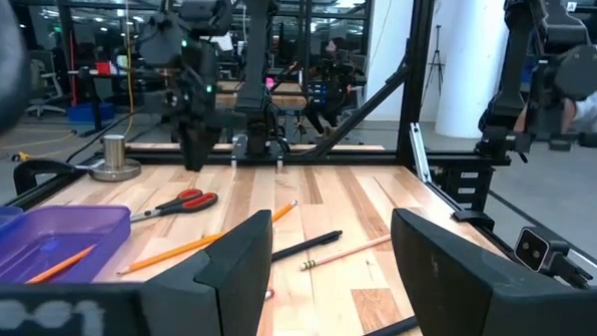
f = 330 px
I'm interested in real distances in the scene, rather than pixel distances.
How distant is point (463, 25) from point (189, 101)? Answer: 167.9 in
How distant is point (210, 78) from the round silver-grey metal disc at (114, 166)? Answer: 12.7 in
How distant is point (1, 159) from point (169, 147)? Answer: 129.9 in
